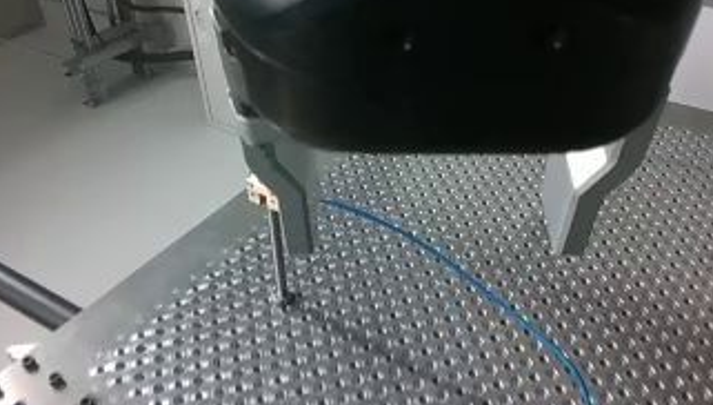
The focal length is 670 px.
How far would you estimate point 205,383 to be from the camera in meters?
0.504

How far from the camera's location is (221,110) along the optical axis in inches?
82.42

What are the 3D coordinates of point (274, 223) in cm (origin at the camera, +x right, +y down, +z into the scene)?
(-6.3, 1.6, 51.7)

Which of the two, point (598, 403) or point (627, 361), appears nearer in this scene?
point (598, 403)

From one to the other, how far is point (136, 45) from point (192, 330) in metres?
2.011

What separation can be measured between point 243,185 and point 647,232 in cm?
140.8

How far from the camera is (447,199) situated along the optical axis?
67.7 centimetres

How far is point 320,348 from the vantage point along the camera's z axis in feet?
1.728

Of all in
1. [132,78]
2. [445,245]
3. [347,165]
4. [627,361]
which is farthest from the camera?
[132,78]

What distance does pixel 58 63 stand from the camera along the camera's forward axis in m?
2.555

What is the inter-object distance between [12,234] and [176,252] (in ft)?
4.408

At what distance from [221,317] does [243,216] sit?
0.133m

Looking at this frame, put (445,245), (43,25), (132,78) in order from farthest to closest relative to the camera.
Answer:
(43,25) → (132,78) → (445,245)

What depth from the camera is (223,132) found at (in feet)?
7.008

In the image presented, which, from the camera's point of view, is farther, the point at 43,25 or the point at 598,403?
the point at 43,25

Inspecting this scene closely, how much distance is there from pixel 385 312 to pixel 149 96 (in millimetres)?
1957

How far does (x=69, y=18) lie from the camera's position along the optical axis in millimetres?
2157

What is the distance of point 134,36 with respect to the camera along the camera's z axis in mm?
2300

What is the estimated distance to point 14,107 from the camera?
2291 millimetres

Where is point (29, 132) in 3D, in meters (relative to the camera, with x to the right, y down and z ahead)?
(-1.018, -0.219, 2.156)

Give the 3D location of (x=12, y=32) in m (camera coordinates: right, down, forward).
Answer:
(-1.378, -0.682, 2.765)

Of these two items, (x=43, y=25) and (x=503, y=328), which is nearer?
(x=503, y=328)

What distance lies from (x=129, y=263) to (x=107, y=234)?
0.451 feet
